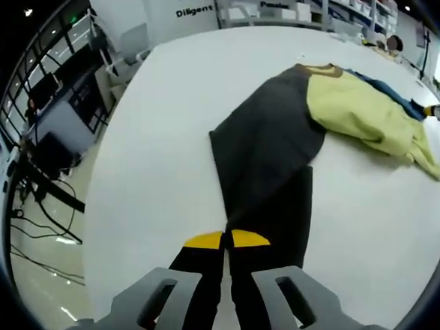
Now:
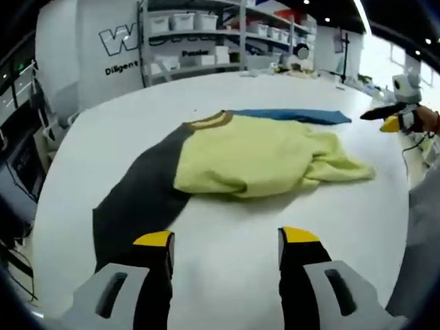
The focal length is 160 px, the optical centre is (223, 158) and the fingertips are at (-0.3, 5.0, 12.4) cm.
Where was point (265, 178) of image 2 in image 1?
[394, 138]
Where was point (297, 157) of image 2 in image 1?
[404, 131]
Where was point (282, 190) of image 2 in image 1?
[399, 153]
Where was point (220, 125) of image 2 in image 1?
[333, 76]
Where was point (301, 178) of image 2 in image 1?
[407, 151]
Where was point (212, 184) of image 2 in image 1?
[350, 126]
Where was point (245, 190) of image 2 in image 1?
[379, 141]
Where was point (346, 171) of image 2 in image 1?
[428, 162]
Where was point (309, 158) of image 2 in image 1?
[411, 137]
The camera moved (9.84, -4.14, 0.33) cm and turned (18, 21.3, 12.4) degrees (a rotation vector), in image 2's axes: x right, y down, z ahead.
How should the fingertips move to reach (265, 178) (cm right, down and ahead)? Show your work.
Match in image 1: (394, 138)
Lens distortion: too large to triangulate
Depth by eye ≈ 17.4 cm
Right of the camera ≈ 4.7 cm
Down from the camera ≈ 2.3 cm
From the fingertips = (right, down, depth) − fingertips = (4.7, 2.3, 17.4) − (-0.3, 5.0, 12.4) = (5.0, -2.7, 5.0) cm
Between the fingers? no
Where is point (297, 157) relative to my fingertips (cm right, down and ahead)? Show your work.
Match in image 1: (404, 131)
Lens distortion: too large to triangulate
Depth by eye ≈ 21.3 cm
Right of the camera ≈ 10.6 cm
Down from the camera ≈ -0.1 cm
From the fingertips = (right, down, depth) − fingertips = (10.6, -0.1, 21.3) − (-0.3, 5.0, 12.4) = (10.9, -5.1, 8.9) cm
Between the fingers? no
